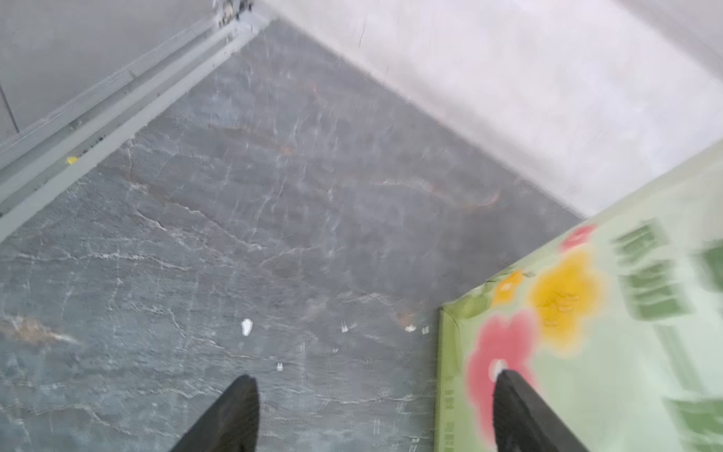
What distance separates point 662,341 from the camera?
0.134 meters

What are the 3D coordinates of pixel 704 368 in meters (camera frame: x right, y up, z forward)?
(0.117, -0.045, 0.121)

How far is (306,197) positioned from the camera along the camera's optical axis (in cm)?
32.5

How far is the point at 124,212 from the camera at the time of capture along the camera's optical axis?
0.260 metres

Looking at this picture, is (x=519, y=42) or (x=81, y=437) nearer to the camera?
(x=81, y=437)

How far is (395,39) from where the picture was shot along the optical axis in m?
0.439

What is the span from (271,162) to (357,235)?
100mm

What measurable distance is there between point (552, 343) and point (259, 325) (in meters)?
0.185

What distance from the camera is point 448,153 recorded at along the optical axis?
0.438 m

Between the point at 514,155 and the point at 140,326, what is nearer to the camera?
the point at 140,326

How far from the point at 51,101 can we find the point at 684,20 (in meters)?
0.601

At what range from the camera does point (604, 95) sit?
40.7cm

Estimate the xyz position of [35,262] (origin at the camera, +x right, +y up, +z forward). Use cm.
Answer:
(-19.6, -1.9, 22.7)

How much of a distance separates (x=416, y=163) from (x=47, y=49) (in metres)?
0.338

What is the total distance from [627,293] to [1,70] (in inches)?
15.88

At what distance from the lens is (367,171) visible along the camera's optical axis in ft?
1.213

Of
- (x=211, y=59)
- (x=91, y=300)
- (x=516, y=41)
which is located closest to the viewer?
(x=91, y=300)

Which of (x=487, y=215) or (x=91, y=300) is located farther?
(x=487, y=215)

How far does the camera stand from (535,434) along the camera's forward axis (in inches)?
2.94

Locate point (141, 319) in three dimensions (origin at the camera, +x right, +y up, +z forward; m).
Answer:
(-0.136, -0.053, 0.235)

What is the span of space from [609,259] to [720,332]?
51mm

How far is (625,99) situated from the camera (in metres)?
0.403

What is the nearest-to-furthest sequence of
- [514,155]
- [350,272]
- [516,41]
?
[350,272] < [516,41] < [514,155]
